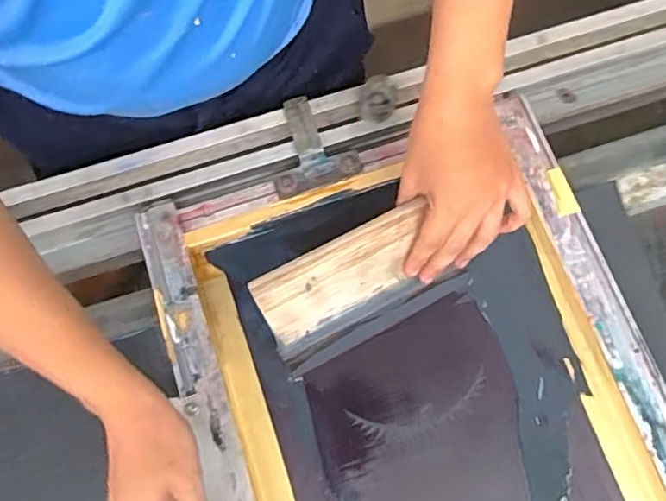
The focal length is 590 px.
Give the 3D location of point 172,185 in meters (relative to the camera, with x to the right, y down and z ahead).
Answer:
(-0.156, -0.063, 0.577)

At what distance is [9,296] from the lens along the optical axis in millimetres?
385

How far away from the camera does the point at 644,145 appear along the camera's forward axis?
2.009ft

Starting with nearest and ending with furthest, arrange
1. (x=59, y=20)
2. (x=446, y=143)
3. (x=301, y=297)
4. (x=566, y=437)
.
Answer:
(x=59, y=20)
(x=446, y=143)
(x=301, y=297)
(x=566, y=437)

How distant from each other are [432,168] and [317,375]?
221 mm

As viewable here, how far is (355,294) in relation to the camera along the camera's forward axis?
0.49 m

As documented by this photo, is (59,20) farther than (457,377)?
No

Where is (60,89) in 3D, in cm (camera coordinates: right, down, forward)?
(-18.8, -11.1, 41.2)

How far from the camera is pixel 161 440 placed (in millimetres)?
427

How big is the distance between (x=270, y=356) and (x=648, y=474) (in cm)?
34.2

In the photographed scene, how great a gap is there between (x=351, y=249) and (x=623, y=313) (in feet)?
0.85

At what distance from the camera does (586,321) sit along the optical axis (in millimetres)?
535

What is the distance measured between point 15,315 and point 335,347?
0.856 ft

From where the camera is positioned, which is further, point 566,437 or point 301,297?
point 566,437

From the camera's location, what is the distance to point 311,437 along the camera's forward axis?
0.53 metres

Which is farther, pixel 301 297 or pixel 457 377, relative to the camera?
pixel 457 377

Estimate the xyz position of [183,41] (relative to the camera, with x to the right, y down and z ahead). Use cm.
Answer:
(-9.2, -12.9, 36.6)

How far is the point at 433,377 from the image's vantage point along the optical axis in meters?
0.54

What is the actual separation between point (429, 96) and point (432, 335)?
223 millimetres

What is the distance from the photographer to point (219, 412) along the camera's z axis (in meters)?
0.51

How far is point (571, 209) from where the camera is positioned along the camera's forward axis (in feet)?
1.82

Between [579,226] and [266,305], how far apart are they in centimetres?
30.0

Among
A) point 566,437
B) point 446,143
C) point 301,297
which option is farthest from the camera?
point 566,437
